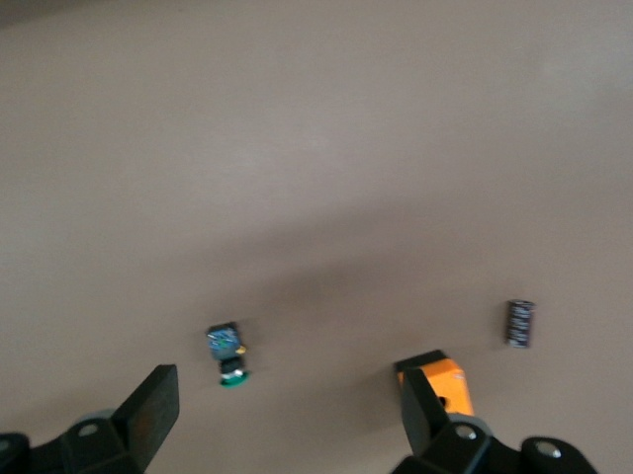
How far is the point at (221, 77) from where the picture was taken?
(A) 474.3 cm (B) 101.6 cm (C) 219.5 cm (D) 47.0 cm
D

So how far away from us is the green-capped switch at (228, 355) in this picture?
(A) 32.9 cm (B) 49.1 cm (C) 73.3 cm
B

What is the distance between the camera and the point at (249, 134)?
(A) 48.2 cm (B) 104.3 cm
A

Measure the straight-line distance from the point at (249, 134) to the green-capped switch at (228, 355).
(A) 98.4 cm (B) 52.7 cm (C) 28.2 cm (D) 15.1 cm
C

Tell me the distance between the camera and the point at (460, 116).
(A) 74.7 cm (B) 33.1 cm (C) 22.1 cm (D) 49.7 cm
D

